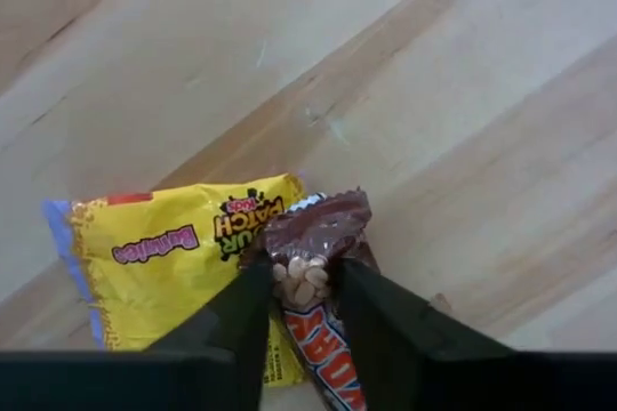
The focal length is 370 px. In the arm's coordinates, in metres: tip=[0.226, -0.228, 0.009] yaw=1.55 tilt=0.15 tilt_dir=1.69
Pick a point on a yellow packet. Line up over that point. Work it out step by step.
Yellow packet: pixel (152, 244)
Going straight down, the gripper lands at: (306, 273)
Error right in the picture ~ -0.044 m
Error up in the picture ~ 0.009 m
Picture right, in the arm's axes = (cos(yaw), sin(yaw)) = (cos(1.55), sin(1.55)) = (0.021, 1.000)
Picture up, in the arm's axes = (-sin(yaw), cos(yaw)) = (-1.000, 0.021)
Move = error right * picture right + error up * picture up = -0.044 * (0.021, 1.000) + 0.009 * (-1.000, 0.021) = (-0.010, -0.044) m
New position = tip + move = (0.226, -0.228) + (-0.010, -0.044) = (0.216, -0.272) m
Length of the move = sqrt((-0.010)**2 + (-0.044)**2) = 0.045 m
Lined up already (within 0.02 m)? 0.045 >= 0.02, so no
